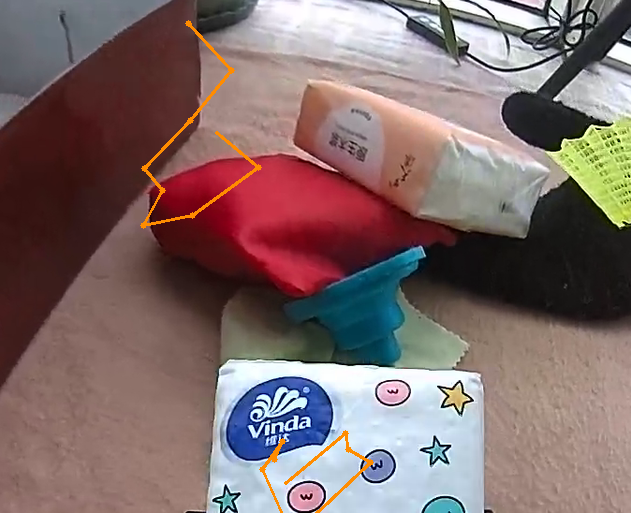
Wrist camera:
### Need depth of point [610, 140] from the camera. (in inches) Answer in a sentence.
Seen from the camera, point [610, 140] lies at a depth of 6.4 inches.

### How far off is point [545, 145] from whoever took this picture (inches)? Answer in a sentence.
From where the picture was taken, point [545, 145] is about 11.9 inches away.

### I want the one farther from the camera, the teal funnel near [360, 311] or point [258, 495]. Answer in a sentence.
Of the teal funnel near [360, 311] and point [258, 495], the more distant from the viewpoint is the teal funnel near [360, 311].

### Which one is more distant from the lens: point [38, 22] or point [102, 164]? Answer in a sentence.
Of point [38, 22] and point [102, 164], the one farther from the camera is point [38, 22].

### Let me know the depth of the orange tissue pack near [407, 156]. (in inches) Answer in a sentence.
The camera's distance to the orange tissue pack near [407, 156] comes out to 9.4 inches.

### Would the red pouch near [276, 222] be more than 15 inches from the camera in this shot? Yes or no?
no

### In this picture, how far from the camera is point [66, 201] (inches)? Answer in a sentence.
The depth at point [66, 201] is 9.9 inches.

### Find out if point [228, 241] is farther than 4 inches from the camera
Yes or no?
yes

